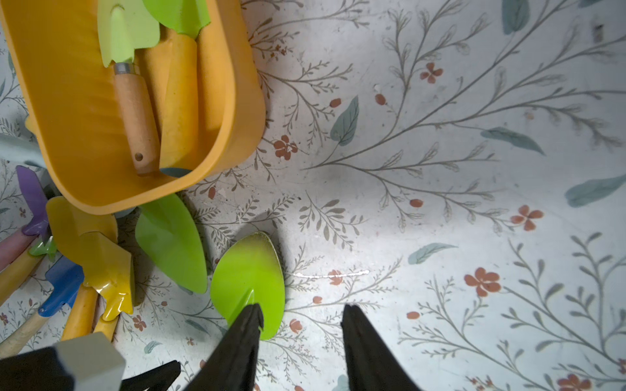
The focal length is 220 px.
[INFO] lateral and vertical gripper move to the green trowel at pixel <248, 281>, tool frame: 4.7 cm left and 5.8 cm down
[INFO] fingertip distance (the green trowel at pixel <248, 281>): 10.3 cm
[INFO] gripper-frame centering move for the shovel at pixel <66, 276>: 28.5 cm left and 11.4 cm down
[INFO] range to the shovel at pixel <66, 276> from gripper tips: 33.2 cm
